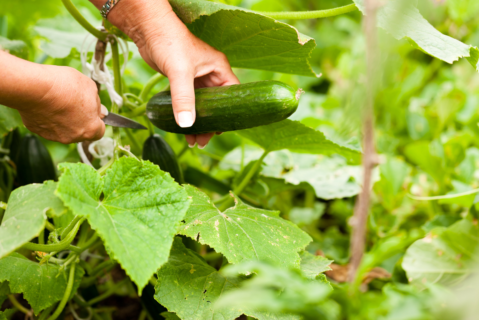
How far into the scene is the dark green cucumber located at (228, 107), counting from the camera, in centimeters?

55 centimeters

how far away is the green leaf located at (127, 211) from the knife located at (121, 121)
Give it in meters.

0.17 meters

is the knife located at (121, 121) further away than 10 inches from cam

yes

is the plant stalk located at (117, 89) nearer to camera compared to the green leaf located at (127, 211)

no

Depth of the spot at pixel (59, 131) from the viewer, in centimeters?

56 centimeters

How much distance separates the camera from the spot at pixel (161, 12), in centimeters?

57 centimeters

